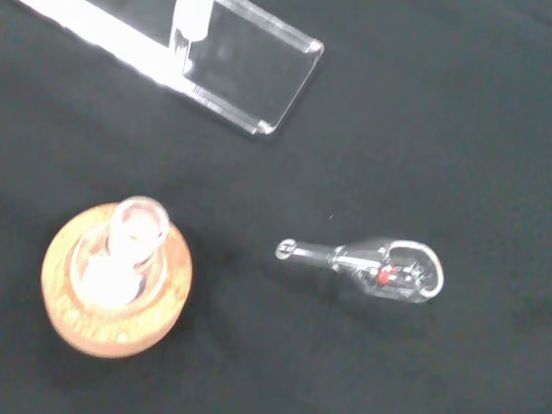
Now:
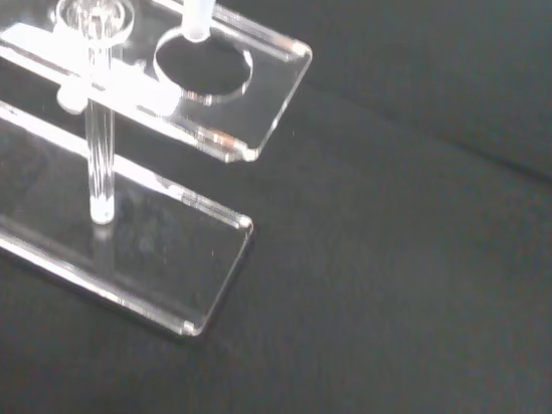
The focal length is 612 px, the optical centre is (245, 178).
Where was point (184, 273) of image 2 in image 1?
[258, 83]
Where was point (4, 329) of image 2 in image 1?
[97, 108]
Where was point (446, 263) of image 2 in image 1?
[501, 102]
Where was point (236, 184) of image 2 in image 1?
[307, 13]
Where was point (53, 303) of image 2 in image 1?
[140, 93]
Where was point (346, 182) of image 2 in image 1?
[410, 23]
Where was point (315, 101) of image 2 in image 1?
out of view
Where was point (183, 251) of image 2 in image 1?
[257, 64]
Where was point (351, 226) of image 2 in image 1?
[413, 61]
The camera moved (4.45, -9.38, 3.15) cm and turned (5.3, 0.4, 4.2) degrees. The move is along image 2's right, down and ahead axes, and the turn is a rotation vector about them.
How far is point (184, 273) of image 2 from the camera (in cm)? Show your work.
Match in image 1: (258, 83)
Lens distortion: small
With the camera's turn undone = (258, 83) rotated by (-5.3, -0.4, -4.2) degrees = (249, 140)
Disparity in y = 140 - 273 = -133 px
Pixels from centre = 140 - 178 = -38 px
Depth = (focal length × move down - pixels from centre × move ahead) / disparity = (612 × (-9.38) - (-38) × 3.15) / (-133) = (-5740.56 - (-119.7)) / (-133) = -5620.86 / (-133) = 42.3 cm
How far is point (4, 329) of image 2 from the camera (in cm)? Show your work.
Match in image 1: (97, 108)
Lens distortion: small
With the camera's turn undone = (97, 108) rotated by (-5.3, -0.4, -4.2) degrees = (91, 176)
Disparity in y = 176 - 329 = -153 px
Pixels from centre = 176 - 178 = -2 px
Depth = (focal length × move down - pixels from centre × move ahead) / disparity = (612 × (-9.38) - (-2) × 3.15) / (-153) = (-5740.56 - (-6.3)) / (-153) = -5734.26 / (-153) = 37.5 cm
